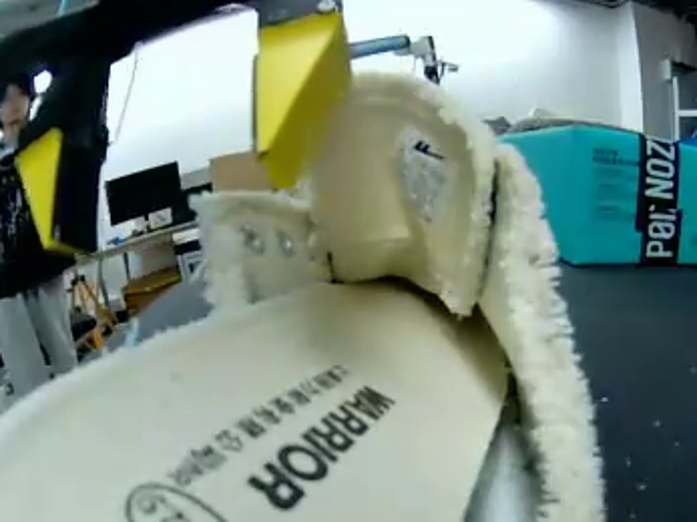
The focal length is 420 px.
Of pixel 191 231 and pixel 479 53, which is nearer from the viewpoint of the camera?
pixel 191 231

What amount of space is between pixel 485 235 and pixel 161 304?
440mm

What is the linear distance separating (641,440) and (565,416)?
0.332 ft

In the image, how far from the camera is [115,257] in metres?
3.120

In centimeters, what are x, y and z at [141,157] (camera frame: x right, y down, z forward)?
(-166.2, -92.6, 305.7)

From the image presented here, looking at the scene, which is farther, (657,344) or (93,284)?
(93,284)

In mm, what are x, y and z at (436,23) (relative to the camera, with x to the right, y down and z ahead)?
(588, -2018, 3043)

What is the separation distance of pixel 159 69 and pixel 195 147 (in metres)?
0.831

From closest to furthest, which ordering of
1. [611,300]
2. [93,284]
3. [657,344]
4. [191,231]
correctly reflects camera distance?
[657,344] → [611,300] → [191,231] → [93,284]

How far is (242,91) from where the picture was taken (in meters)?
3.052

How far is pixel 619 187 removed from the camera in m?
0.360

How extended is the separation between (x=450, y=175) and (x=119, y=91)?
3.807 metres

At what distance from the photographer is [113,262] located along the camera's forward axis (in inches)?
123.00

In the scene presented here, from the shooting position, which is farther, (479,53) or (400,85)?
(479,53)

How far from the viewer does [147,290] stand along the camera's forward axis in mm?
2686

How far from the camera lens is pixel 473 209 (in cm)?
9.7

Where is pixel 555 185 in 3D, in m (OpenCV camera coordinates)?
(0.211, -0.091, 0.407)

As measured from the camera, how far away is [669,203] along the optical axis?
359 mm

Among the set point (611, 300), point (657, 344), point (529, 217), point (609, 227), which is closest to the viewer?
point (529, 217)

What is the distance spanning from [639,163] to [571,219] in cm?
10.0

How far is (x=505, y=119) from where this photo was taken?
124.65 inches

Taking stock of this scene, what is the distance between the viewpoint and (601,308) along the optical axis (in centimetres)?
26.7
